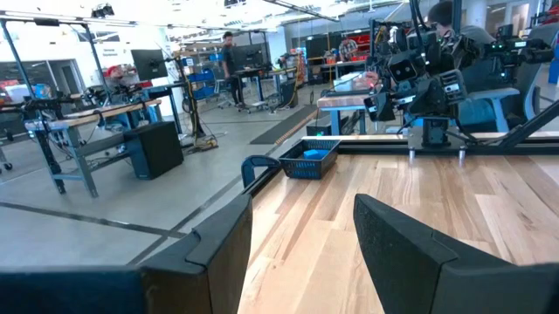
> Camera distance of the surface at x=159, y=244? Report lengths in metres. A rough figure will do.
Looks like 2.10 metres.
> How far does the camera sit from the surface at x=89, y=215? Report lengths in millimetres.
The surface at x=89, y=215 sits about 2739 millimetres away.
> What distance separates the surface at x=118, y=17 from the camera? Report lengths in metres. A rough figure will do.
Estimated at 4.39 metres.
